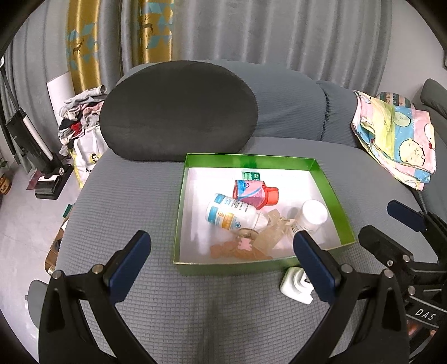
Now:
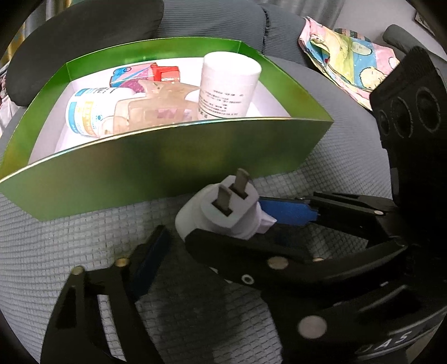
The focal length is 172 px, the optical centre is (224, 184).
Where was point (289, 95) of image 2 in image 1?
[338, 218]
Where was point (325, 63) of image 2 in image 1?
[371, 143]
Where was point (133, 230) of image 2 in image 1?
[253, 287]
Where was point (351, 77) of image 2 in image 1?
[391, 151]
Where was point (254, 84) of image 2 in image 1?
[322, 224]
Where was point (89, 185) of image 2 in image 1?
[244, 269]
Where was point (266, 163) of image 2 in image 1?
hidden
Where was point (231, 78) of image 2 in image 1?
[313, 224]
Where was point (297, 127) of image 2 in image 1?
[336, 249]
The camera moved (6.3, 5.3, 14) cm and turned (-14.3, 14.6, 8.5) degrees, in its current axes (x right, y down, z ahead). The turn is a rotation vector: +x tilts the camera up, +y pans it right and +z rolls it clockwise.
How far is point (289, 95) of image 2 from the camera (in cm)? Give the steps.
Match in image 1: (338, 218)
Lens distortion: too large to triangulate
Depth ≈ 14.1 cm
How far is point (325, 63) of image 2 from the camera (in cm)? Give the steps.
Match in image 1: (371, 143)
Lens distortion: too large to triangulate
Depth ≈ 42.3 cm
